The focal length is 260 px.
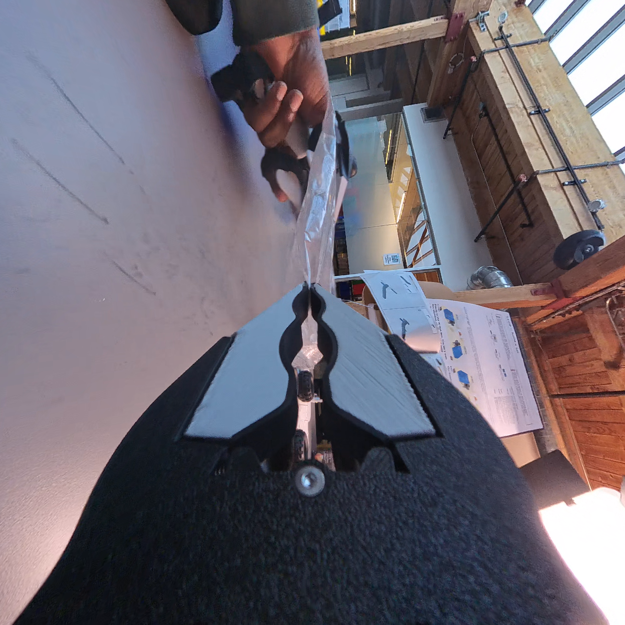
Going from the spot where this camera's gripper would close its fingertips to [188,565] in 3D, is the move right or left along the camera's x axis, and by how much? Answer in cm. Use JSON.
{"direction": "left", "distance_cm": 2.0}

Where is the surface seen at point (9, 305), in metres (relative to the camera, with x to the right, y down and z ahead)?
(-0.095, -0.002, 0.082)

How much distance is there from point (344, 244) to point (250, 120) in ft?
15.938

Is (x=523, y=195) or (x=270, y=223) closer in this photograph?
(x=270, y=223)

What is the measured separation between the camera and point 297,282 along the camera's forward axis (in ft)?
1.676

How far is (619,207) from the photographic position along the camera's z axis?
2879mm

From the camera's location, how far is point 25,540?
81mm

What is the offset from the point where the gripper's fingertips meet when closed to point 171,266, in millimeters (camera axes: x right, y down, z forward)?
(-88, -14, 11)

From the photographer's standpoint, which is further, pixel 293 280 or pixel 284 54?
pixel 293 280

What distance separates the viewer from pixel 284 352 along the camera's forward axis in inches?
3.62

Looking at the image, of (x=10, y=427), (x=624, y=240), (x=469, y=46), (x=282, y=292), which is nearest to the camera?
(x=10, y=427)

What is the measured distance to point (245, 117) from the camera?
269mm

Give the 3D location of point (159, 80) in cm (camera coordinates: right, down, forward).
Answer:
(-9.9, -14.9, 16.9)

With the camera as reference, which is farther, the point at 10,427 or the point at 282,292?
the point at 282,292

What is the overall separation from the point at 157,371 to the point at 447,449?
14.2 cm

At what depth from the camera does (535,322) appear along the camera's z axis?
10.378 feet

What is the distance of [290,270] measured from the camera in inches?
21.14

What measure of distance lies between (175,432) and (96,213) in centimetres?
10.9

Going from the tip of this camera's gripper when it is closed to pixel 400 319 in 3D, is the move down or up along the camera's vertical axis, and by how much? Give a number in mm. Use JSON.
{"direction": "down", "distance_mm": 27}

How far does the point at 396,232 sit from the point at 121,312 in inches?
198.44

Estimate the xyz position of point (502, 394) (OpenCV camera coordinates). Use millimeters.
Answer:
(408, 177, 564)

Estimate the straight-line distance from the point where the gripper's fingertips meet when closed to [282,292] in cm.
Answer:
30.2

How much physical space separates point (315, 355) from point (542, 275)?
4632 millimetres

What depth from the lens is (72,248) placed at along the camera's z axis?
0.104 metres

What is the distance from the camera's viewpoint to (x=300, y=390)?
0.459 meters

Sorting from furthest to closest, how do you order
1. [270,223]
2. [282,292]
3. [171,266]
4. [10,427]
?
[282,292], [270,223], [171,266], [10,427]

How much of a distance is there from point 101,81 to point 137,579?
18.7 cm
